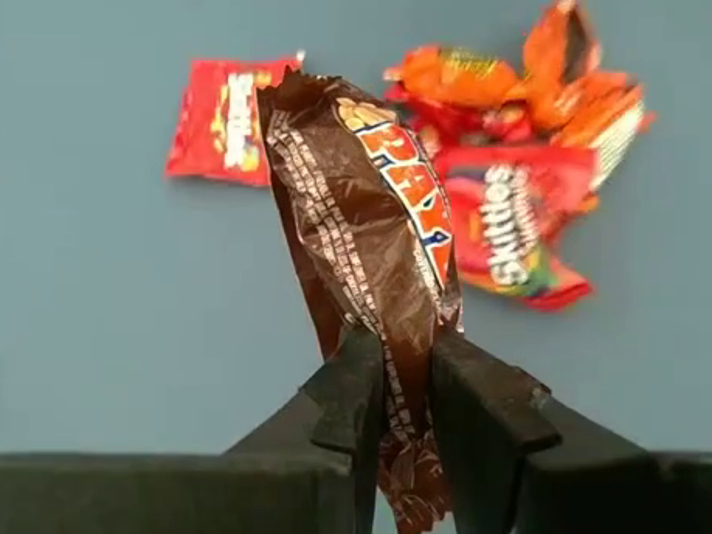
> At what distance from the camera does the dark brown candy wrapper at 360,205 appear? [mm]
It's roughly 105 mm from the lens.
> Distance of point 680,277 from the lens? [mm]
That's 247 mm.
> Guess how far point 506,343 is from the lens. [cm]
Looks like 24.2 cm.
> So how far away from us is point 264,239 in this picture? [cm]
Maybe 26.7 cm.
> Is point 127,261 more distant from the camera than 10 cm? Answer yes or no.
yes
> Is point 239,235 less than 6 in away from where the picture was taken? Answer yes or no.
no
